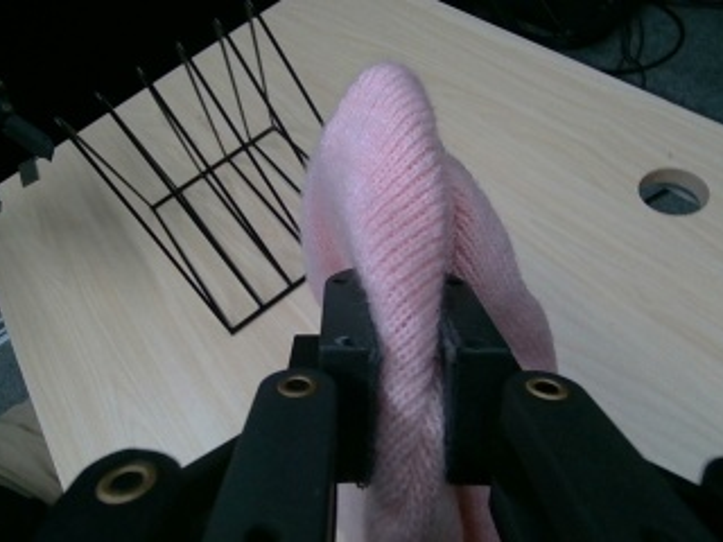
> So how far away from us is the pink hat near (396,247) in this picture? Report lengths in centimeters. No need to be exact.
9 cm
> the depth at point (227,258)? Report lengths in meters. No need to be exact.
0.45 m
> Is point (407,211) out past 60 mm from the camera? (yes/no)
yes
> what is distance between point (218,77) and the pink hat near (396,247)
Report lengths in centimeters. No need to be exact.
60 cm
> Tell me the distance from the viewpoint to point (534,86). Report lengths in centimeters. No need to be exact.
49 cm
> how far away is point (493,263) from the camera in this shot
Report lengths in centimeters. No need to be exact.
12 cm
